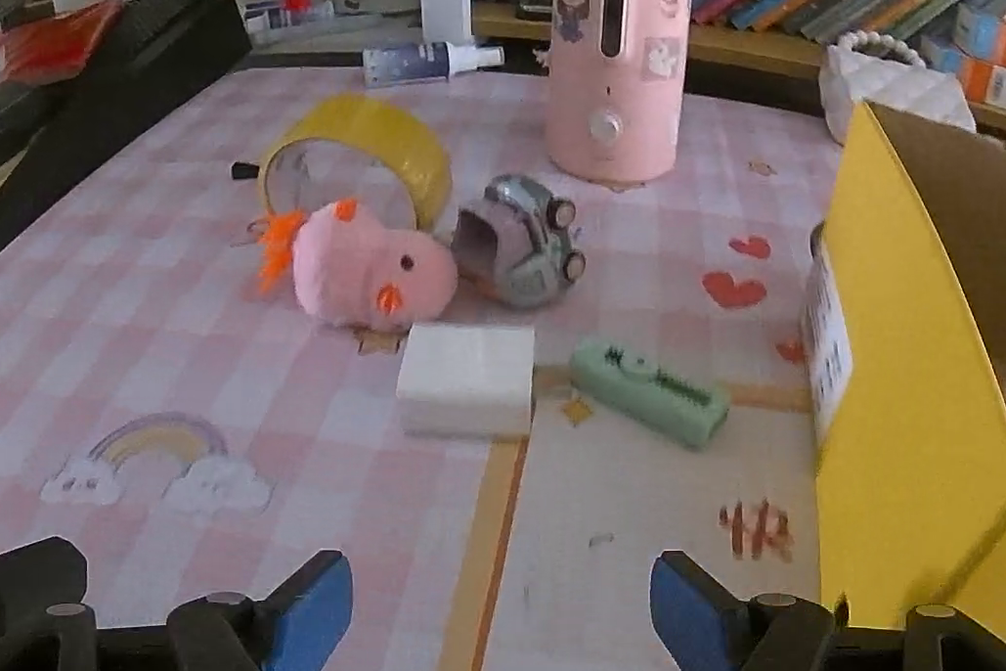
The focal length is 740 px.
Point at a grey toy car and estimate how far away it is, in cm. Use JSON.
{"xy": [524, 246], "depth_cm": 31.1}
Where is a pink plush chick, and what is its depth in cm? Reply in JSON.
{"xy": [372, 276], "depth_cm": 30.5}
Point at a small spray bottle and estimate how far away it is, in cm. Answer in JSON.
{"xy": [431, 61], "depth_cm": 55.2}
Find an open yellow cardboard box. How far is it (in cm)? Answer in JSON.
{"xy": [915, 349], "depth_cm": 18.1}
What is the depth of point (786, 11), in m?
0.566
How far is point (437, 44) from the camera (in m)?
0.552
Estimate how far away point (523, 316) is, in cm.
33.7
